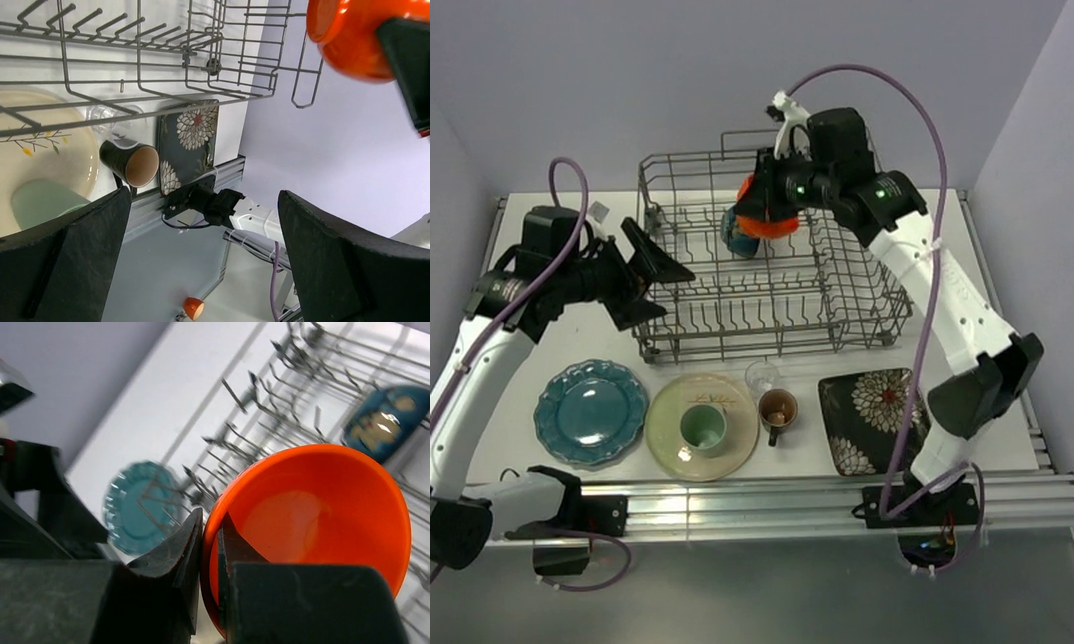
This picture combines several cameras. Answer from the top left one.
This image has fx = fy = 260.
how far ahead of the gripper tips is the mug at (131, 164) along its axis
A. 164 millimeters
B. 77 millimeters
A. 164 millimeters
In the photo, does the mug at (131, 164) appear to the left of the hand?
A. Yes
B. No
A. Yes
